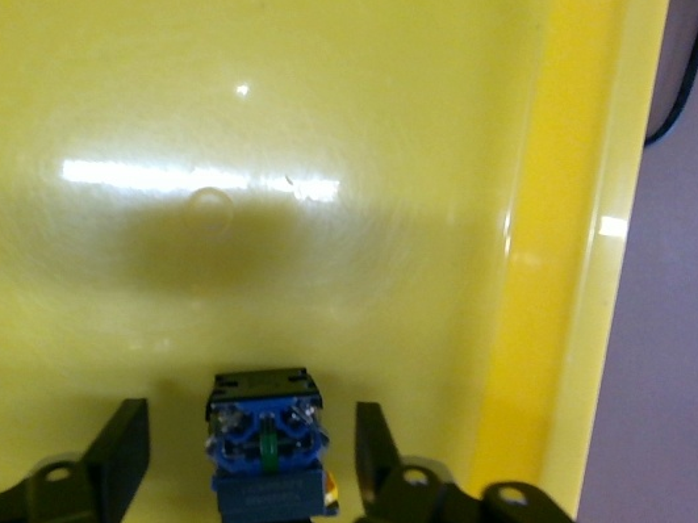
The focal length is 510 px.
Query: Which of the yellow-orange-capped button near (262, 451) and the yellow tray near (259, 121) sits nearer to my fingertips?
Result: The yellow-orange-capped button is closer.
